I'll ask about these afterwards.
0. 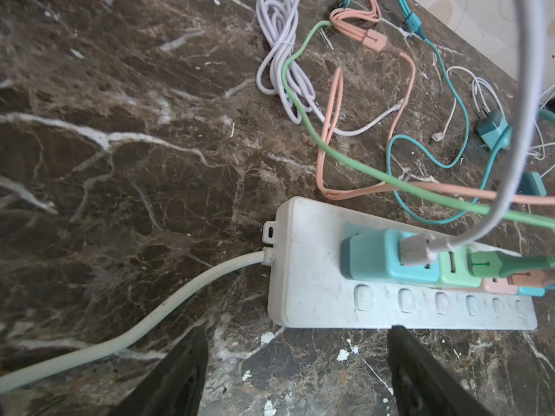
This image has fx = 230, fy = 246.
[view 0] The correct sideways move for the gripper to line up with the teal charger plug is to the right.
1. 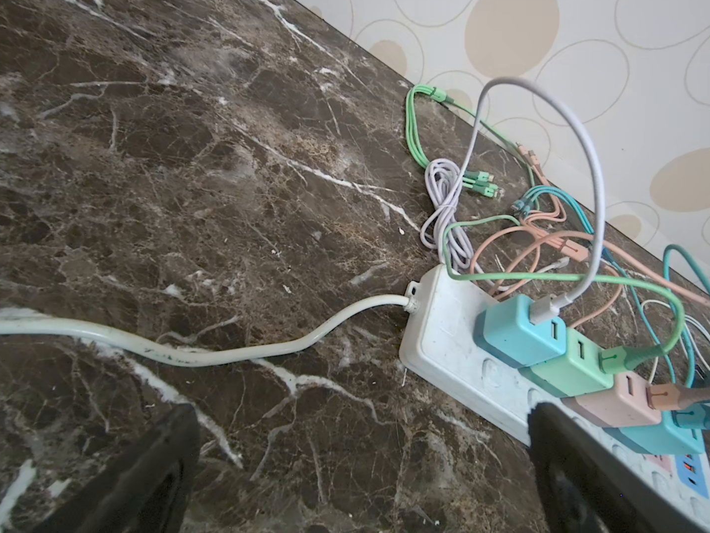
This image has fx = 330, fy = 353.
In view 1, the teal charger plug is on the right.
